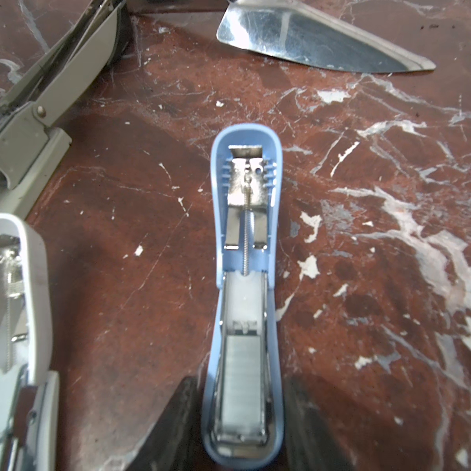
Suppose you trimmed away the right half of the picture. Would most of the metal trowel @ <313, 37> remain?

no

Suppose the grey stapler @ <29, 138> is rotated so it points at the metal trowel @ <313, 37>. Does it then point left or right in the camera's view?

right

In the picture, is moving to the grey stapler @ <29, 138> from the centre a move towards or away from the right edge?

away from

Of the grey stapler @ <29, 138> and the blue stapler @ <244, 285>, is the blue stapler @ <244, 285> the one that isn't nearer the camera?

no

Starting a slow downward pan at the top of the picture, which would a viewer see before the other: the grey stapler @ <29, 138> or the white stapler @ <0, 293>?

the grey stapler

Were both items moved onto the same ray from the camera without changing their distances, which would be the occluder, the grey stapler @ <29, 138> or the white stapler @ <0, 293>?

the white stapler

